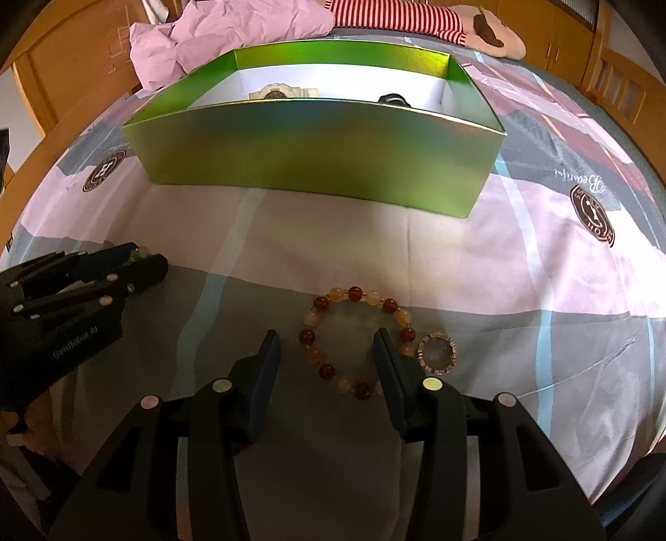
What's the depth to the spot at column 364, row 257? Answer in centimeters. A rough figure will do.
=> about 15 cm
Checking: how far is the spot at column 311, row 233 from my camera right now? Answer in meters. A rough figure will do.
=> about 0.16 m
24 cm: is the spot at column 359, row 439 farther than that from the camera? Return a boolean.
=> false
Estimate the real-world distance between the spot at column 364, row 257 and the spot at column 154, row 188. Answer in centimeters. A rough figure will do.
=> about 21 cm
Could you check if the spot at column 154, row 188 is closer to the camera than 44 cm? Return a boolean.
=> true
